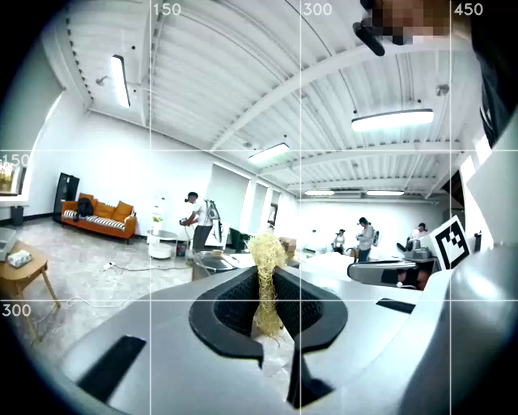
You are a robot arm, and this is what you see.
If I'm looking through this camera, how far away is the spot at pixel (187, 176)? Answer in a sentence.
It's about 3.04 metres away.
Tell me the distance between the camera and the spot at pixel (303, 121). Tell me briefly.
Around 1.90 metres.
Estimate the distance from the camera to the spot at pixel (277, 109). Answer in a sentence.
The depth is 1.74 metres.
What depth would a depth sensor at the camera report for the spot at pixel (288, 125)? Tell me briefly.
Approximately 2.10 metres.
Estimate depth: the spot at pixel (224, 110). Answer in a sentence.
That's 1.90 metres.
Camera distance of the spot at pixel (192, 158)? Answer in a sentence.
The camera is 3.07 metres from the spot at pixel (192, 158).
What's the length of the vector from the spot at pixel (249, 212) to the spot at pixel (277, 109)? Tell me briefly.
3.41 metres or so.
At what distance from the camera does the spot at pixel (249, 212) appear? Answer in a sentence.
The depth is 4.49 metres.
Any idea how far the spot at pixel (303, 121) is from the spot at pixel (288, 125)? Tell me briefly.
Straight line: 0.33 metres.
